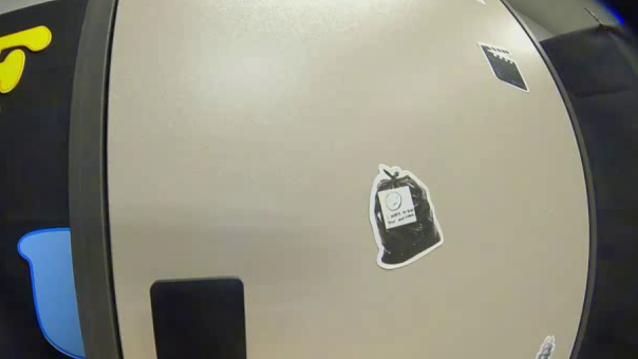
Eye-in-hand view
Camera-to-point at [62, 94] range?
A: 92.7 cm B: 56.9 cm
Answer: B: 56.9 cm
Camera-to-point at [33, 59] range?
A: 55.6 cm B: 120.2 cm C: 259.8 cm
Answer: A: 55.6 cm
Camera-to-point at [29, 259] range?
A: 21.4 cm B: 46.0 cm
Answer: B: 46.0 cm
Camera-to-point at [7, 136] range?
A: 82.6 cm B: 49.9 cm
Answer: B: 49.9 cm
